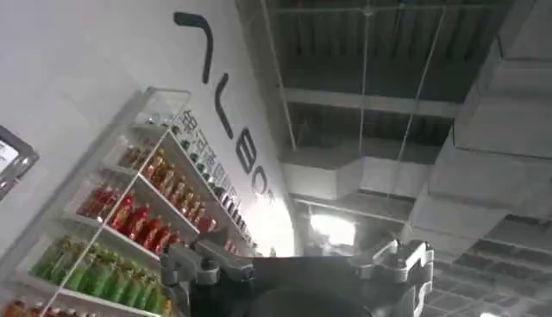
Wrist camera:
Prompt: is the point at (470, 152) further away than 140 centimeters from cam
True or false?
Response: True.

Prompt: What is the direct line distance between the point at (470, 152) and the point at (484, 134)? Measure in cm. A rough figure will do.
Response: Around 34 centimeters.

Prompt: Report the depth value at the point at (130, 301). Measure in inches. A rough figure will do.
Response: It's about 63 inches away.

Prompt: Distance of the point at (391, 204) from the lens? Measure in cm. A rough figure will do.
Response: 554 centimeters from the camera.

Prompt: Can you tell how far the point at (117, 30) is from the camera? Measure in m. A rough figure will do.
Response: Maybe 1.60 meters.

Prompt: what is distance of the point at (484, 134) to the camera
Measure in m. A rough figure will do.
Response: About 2.82 meters.

